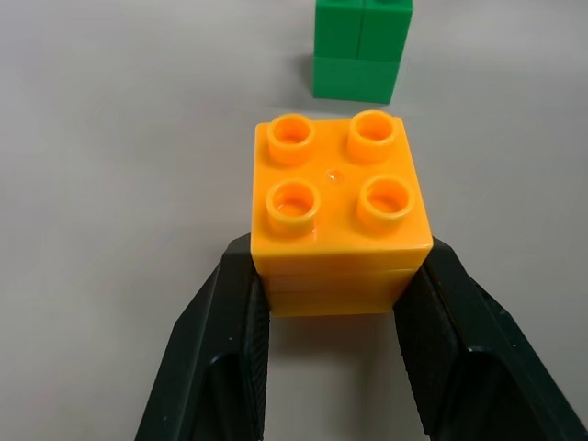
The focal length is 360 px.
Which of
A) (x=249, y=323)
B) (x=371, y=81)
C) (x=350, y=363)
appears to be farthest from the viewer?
(x=371, y=81)

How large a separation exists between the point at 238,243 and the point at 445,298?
0.05m

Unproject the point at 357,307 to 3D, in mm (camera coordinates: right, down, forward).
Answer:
(15, 22, 89)

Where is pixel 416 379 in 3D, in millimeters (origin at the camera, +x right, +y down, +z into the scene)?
(27, 36, 79)

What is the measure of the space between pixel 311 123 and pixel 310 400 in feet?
0.21

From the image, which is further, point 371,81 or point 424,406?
point 371,81

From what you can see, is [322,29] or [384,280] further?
[322,29]

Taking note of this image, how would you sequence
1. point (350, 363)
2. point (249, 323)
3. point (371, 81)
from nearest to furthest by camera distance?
point (249, 323) → point (350, 363) → point (371, 81)

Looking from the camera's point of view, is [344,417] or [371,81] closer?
[344,417]

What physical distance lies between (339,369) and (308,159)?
52 millimetres

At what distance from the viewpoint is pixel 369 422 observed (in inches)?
3.36

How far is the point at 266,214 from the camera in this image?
2.84 inches

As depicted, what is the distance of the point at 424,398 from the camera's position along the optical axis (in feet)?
0.24

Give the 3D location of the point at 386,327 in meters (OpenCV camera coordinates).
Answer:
(0.023, 0.028, 0.093)

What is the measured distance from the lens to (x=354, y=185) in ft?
0.24

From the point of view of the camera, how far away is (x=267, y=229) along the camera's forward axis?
7.0cm

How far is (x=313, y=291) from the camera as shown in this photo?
8.1 centimetres

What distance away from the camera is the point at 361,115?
0.256 ft

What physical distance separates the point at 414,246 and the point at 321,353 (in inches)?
1.61

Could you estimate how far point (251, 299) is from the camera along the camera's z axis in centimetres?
6.8

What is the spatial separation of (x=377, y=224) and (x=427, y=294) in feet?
0.06

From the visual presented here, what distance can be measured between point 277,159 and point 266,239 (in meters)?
0.02

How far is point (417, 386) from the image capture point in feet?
0.26
